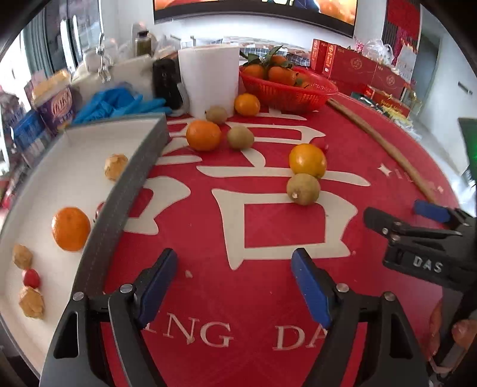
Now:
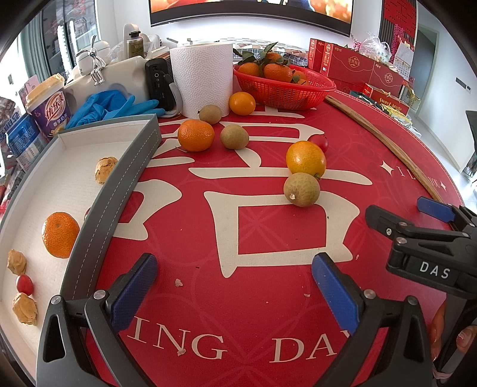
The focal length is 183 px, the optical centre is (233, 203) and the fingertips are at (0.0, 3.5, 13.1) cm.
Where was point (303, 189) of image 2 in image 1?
[305, 189]
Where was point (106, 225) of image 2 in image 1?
[118, 220]
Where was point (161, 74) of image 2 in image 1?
[168, 74]
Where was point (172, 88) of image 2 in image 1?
[180, 88]
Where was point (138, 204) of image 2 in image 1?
[147, 200]
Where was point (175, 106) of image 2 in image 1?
[182, 105]
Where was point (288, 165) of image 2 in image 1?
[290, 165]
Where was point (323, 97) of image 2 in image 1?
[325, 100]
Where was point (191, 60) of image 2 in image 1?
[199, 62]
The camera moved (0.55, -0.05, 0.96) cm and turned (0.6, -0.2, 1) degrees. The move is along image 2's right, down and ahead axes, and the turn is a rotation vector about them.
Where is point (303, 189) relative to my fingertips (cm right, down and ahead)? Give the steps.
Same point in image 1: (305, 189)
Lens distortion: small
Corrected for the turn = (305, 189) rotated by (-0.6, 0.2, -1) degrees = (305, 190)
Parallax in x = 305 - 303 = 2 px, too small to triangulate
Depth ~ 12.0 cm
Right of the camera ~ 4.8 cm
Down from the camera ~ -0.9 cm
Offset = (right, down, depth) - fingertips = (4.8, -0.9, 12.0) - (0.0, 3.5, 13.1) = (4.8, -4.4, -1.1) cm
Would the fingertips close on that exact spot? no
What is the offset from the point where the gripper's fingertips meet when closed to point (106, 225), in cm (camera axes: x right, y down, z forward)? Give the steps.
Same point in image 1: (118, 220)
Lens distortion: too large to triangulate
Depth ~ 11.1 cm
Right of the camera ~ -9.4 cm
Down from the camera ~ 1.6 cm
Offset = (right, down, depth) - fingertips = (-9.4, 1.6, 11.1) - (0.0, 3.5, 13.1) = (-9.4, -1.9, -2.0) cm
Would the fingertips close on that exact spot? no
